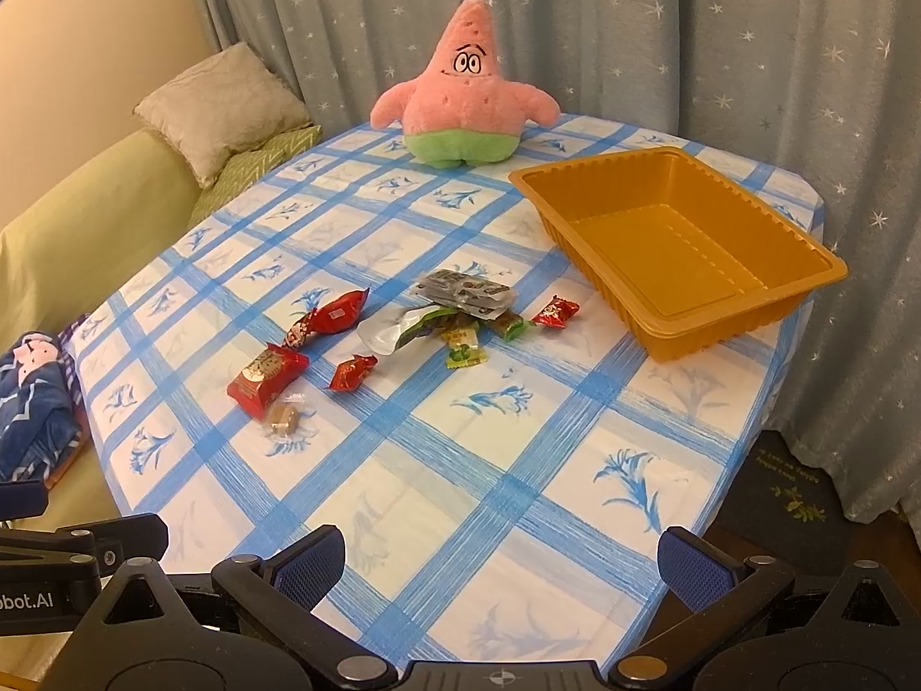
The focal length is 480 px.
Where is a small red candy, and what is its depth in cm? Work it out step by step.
Pixel: (353, 371)
Edge pixels: (335, 391), (364, 356)
Apparent size = sqrt((364 - 335)**2 + (391 - 356)**2) = 45 px
Physical size ~ 3.6 cm
Depth = focal length * physical size / apparent size = 480 * 3.6 / 45 = 38.4 cm
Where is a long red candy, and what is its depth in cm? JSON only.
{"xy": [328, 316], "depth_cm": 40.2}
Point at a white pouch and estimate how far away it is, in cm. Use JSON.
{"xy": [391, 332], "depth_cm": 37.1}
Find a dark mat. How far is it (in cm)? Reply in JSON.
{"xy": [788, 504], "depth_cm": 102.1}
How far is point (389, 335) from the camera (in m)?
0.369
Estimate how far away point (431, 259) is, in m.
0.471
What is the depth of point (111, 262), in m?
0.989
